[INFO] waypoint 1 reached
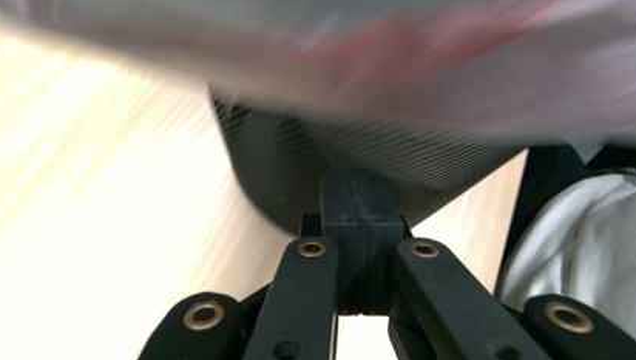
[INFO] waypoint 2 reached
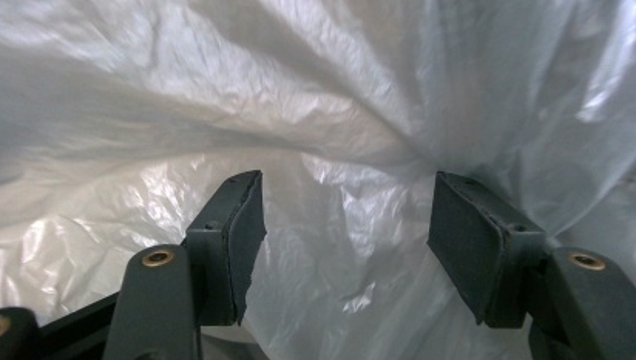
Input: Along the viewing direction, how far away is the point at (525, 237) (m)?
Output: 0.070
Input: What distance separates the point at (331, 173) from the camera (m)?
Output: 0.142
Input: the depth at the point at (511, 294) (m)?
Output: 0.074
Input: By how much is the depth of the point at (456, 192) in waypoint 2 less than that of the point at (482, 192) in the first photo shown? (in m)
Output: 0.207
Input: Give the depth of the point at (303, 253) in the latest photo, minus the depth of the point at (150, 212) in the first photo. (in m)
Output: -0.101
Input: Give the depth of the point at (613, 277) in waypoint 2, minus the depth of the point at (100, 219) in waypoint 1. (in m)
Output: -0.187
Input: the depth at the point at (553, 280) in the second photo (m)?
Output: 0.063
